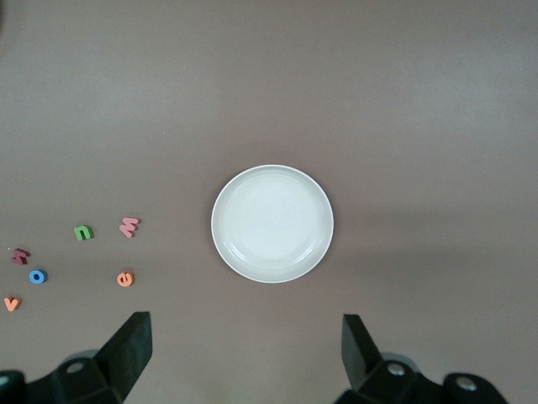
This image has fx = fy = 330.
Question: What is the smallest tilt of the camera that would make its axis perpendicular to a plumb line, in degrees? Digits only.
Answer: 80

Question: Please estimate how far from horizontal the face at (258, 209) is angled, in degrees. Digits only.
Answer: 2

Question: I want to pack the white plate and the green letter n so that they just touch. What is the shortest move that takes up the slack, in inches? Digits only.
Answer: 8.1

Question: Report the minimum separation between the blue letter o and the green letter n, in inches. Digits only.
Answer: 3.6

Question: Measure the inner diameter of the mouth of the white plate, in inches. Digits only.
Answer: 7.3

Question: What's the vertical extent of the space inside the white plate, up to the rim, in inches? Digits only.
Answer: 0.6

